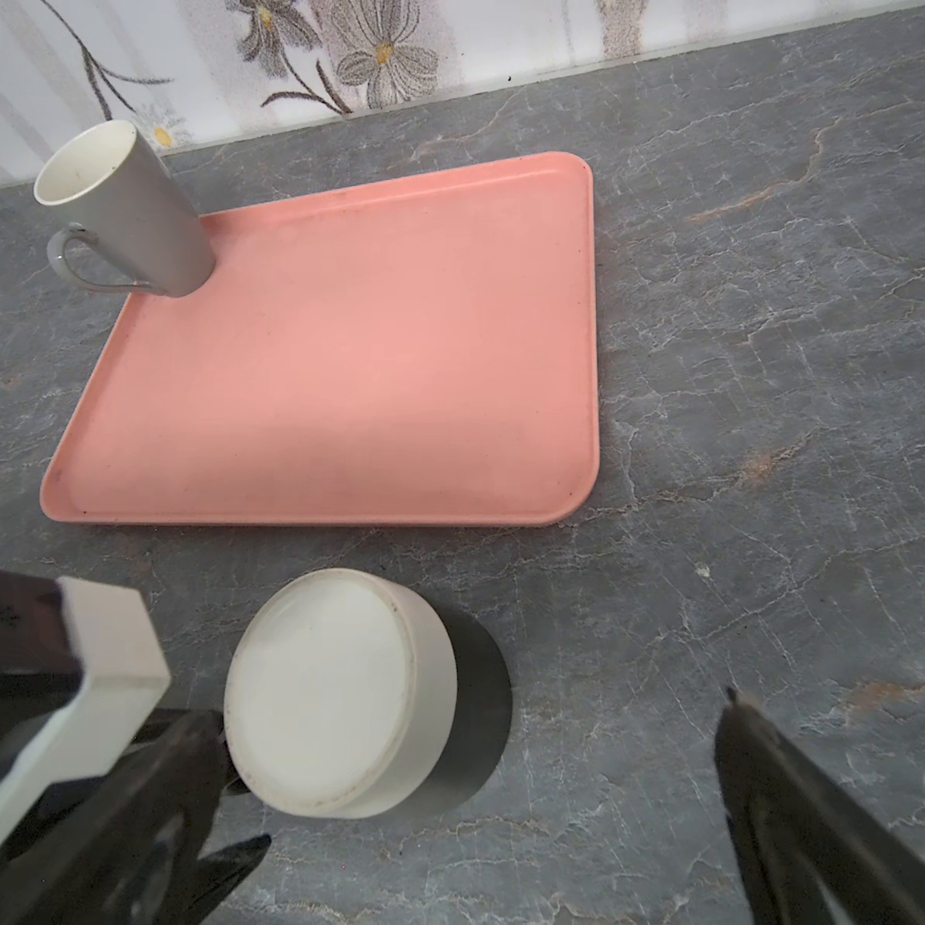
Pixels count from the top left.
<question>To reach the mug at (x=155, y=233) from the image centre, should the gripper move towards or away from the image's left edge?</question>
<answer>Towards.</answer>
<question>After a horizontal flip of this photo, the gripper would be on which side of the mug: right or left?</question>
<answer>Left.</answer>
